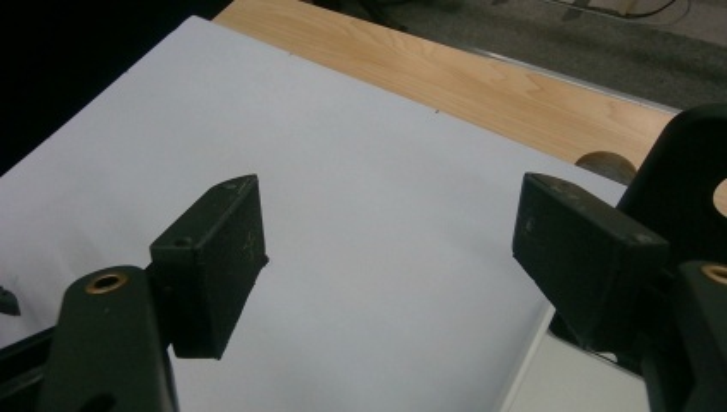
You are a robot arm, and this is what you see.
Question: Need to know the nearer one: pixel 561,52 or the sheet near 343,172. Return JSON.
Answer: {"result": "sheet near 343,172"}

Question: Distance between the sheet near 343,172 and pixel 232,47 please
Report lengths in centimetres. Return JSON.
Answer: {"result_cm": 26.2}

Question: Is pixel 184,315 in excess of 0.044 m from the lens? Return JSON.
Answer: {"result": true}

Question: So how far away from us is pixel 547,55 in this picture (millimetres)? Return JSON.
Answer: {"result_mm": 1206}

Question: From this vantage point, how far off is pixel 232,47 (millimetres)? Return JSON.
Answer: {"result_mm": 474}

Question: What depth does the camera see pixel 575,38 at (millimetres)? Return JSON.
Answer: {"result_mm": 1214}

